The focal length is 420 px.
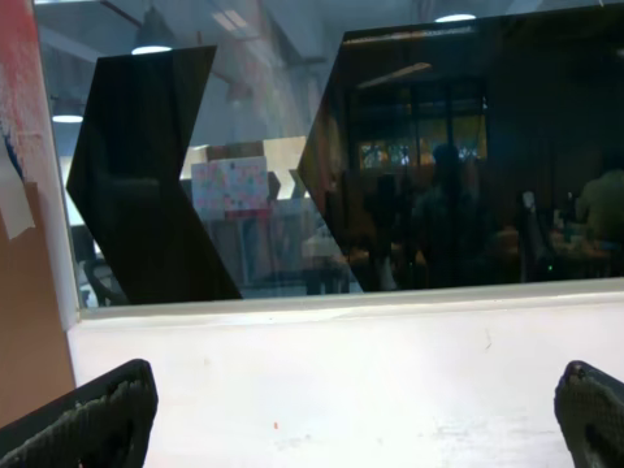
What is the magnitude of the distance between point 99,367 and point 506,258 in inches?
28.05

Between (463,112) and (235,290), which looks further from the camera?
(235,290)

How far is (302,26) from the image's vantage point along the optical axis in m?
0.674

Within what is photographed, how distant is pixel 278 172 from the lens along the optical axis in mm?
714

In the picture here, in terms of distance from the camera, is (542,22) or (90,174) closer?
(542,22)

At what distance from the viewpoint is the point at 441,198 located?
0.671m

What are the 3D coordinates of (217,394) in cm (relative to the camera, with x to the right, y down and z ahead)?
(-15.7, 27.1, 72.9)

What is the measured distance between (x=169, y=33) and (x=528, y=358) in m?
0.780

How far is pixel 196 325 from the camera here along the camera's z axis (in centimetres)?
72.2

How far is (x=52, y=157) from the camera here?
0.754 metres

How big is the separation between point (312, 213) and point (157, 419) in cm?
44.5

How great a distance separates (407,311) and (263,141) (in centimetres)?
36.4

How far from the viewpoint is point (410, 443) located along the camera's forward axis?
68.4cm

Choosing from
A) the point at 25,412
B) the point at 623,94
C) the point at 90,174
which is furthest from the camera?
the point at 90,174

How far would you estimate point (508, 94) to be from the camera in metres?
0.630

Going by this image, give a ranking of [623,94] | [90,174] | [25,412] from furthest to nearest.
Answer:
[90,174]
[25,412]
[623,94]

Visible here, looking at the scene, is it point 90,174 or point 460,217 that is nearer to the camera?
point 460,217

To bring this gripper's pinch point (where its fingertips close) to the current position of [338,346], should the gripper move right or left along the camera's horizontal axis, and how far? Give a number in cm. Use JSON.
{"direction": "right", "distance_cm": 3.6}

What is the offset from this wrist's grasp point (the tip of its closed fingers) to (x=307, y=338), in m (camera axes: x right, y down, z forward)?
(-0.014, 0.136, 0.596)

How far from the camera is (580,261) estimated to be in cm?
64.2

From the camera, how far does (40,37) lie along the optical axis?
747mm

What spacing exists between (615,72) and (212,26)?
635mm

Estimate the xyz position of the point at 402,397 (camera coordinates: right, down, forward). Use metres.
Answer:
(0.148, 0.266, 0.677)

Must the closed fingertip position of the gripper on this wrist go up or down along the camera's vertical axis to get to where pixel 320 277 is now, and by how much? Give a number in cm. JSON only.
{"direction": "down", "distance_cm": 4.1}

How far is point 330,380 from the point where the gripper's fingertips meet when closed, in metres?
0.633

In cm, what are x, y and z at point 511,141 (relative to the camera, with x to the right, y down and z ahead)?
(31.5, -14.7, 63.9)

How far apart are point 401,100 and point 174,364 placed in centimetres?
57.5
